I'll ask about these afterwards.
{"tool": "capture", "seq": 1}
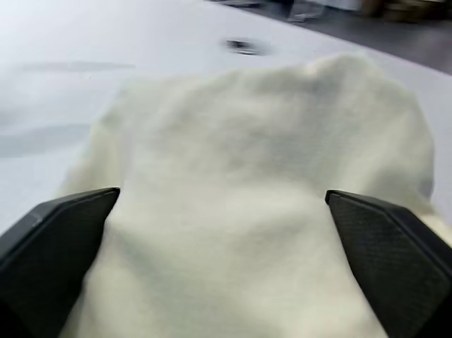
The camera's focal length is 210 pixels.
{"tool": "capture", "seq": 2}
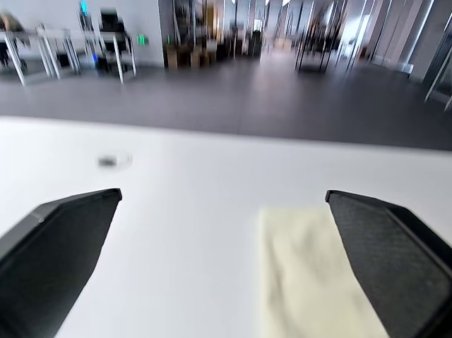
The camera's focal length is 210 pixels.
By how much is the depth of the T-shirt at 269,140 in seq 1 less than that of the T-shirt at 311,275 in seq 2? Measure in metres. 0.114 meters
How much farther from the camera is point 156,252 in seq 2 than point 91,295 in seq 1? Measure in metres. 0.159 meters
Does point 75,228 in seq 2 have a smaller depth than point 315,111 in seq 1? Yes
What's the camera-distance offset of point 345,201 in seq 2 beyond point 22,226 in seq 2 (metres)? 0.031 meters
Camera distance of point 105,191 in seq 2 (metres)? 0.091 meters
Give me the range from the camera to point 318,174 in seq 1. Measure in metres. 0.098 meters
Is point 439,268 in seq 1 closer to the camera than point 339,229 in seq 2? Yes
